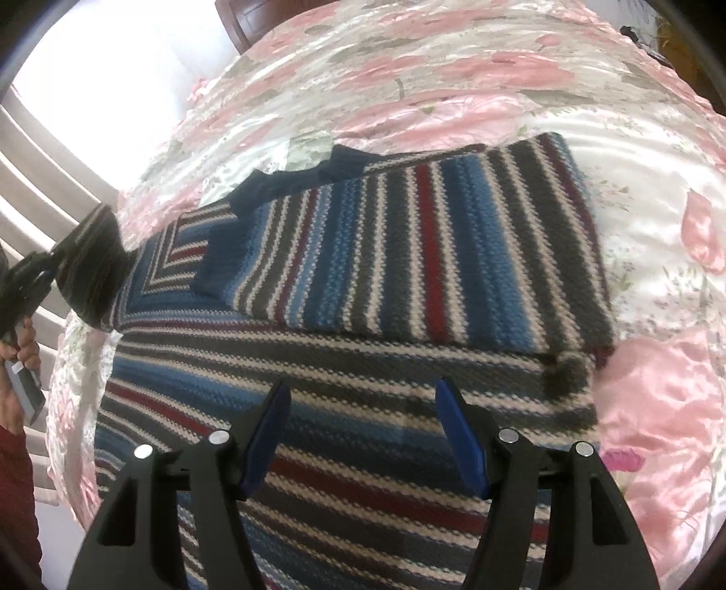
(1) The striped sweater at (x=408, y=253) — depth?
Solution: 18.5 centimeters
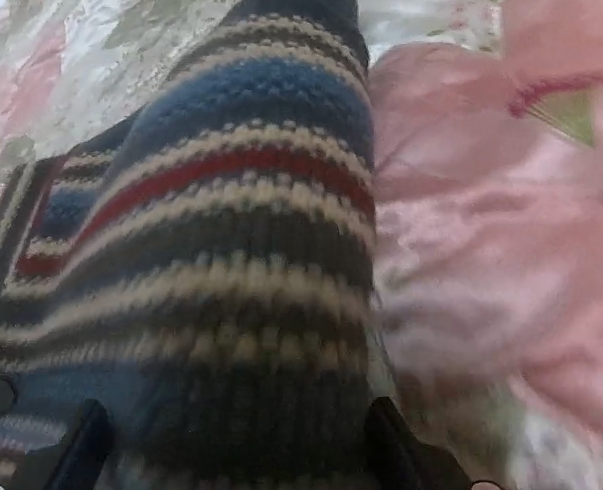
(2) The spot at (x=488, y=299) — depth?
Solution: 13.0 centimeters
